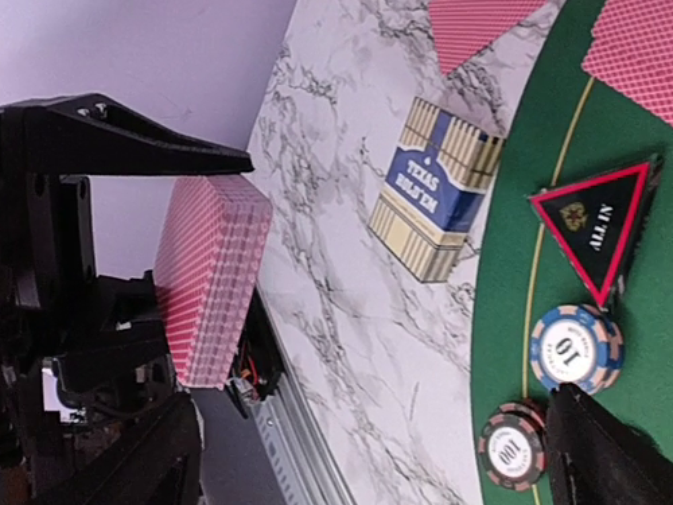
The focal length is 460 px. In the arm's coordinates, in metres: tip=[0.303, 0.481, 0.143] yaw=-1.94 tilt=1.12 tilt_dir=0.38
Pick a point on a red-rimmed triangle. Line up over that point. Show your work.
Red-rimmed triangle: at (594, 216)
Spot straight below the gripper: (610, 359)
Error right in the image: about -0.004 m
Error up in the image: about 0.060 m
Image right, in the arm's axes = (cos(yaw), sin(yaw)) = (cos(-1.94), sin(-1.94)) = (-0.361, -0.933)
Image up, in the arm's axes = (-sin(yaw), cos(yaw)) = (0.933, -0.361)
Move = error right * image right + error up * image up = -0.004 * (-0.361, -0.933) + 0.060 * (0.933, -0.361) = (0.057, -0.018) m
Goal = tip + move = (0.303, 0.481) + (0.057, -0.018) = (0.360, 0.463) m
Length of the move = sqrt(0.057^2 + (-0.018)^2) = 0.060 m
Lined up before moving (within 0.02 m)? 0.060 >= 0.02, so no
